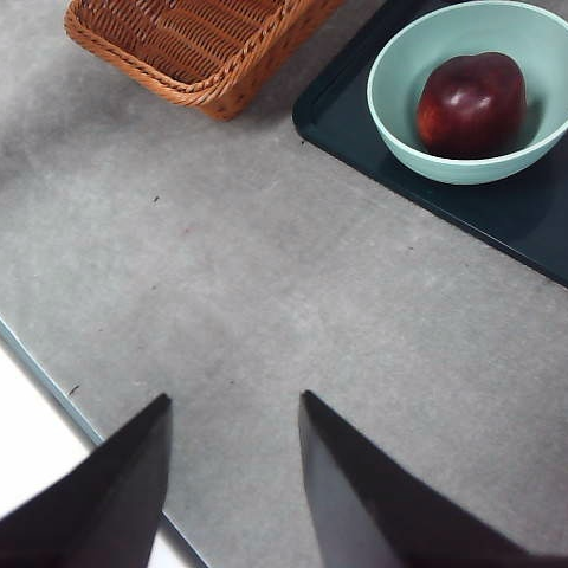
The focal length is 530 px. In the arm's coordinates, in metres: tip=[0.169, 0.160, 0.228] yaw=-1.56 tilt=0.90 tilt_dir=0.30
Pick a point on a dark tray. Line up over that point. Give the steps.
Dark tray: at (540, 215)
Going straight down, the gripper lands at: (356, 500)
Gap right in the picture ≈ 0.126 m
Gap up in the picture ≈ 0.157 m
Picture right, in the arm's axes = (cos(yaw), sin(yaw)) = (cos(-1.56), sin(-1.56)) = (0.011, -1.000)
Picture up, in the arm's axes = (-sin(yaw), cos(yaw)) = (1.000, 0.011)
Move = gap right · picture right + gap up · picture up = 0.126 · (0.011, -1.000) + 0.157 · (1.000, 0.011) = (0.158, -0.124) m
New position = tip + move = (0.169, 0.160) + (0.158, -0.124) = (0.327, 0.036) m
Distance to move = √(0.158² + (-0.124)²) = 0.201 m
Lined up before moving (within 0.02 m)? 0.201 ≥ 0.02, so no
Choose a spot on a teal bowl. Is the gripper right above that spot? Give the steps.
Teal bowl: at (548, 50)
Going straight down, the gripper lands at: (356, 500)
Gap right in the picture ≈ 0.145 m
Gap up in the picture ≈ 0.246 m
Picture right, in the arm's axes = (cos(yaw), sin(yaw)) = (cos(-1.56), sin(-1.56)) = (0.011, -1.000)
Picture up, in the arm's axes = (-sin(yaw), cos(yaw)) = (1.000, 0.011)
Move = gap right · picture right + gap up · picture up = 0.145 · (0.011, -1.000) + 0.246 · (1.000, 0.011) = (0.248, -0.142) m
New position = tip + move = (0.169, 0.160) + (0.248, -0.142) = (0.417, 0.018) m
Distance to move = √(0.248² + (-0.142)²) = 0.286 m
Lined up (within 0.02 m)? 0.286 ≥ 0.02, so no
